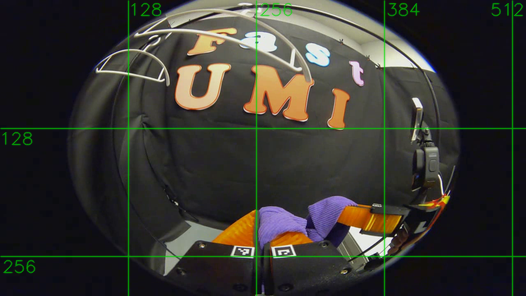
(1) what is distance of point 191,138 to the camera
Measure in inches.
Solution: The estimated depth of point 191,138 from the camera is 26.1 in.
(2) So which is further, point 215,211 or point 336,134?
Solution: In terms of distance to the camera, between point 215,211 and point 336,134 the larger belongs to point 215,211.
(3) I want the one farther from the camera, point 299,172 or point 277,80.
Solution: Of point 299,172 and point 277,80, the more distant from the viewpoint is point 299,172.
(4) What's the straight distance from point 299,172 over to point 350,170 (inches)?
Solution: Going straight from point 299,172 to point 350,170 covers 12.5 in.
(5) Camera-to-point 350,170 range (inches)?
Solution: Point 350,170 sits 25.5 in from the camera.
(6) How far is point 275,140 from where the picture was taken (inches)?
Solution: Point 275,140 has a depth from the camera of 27.0 in.
